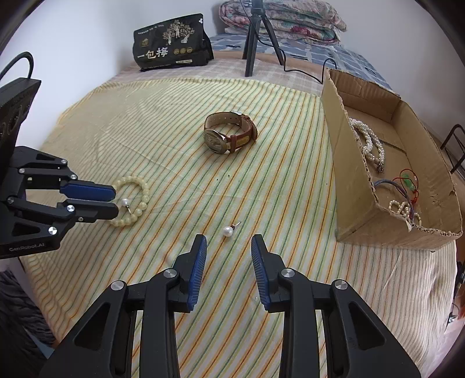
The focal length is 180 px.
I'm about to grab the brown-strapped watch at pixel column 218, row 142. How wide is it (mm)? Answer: 57 millimeters
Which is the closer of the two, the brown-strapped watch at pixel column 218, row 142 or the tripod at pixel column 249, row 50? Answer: the brown-strapped watch
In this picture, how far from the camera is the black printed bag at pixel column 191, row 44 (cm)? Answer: 32.5 centimeters
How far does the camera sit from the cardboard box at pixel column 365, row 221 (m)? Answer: 0.093 meters
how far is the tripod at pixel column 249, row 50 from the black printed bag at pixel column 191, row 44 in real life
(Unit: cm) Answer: 15.8 centimeters
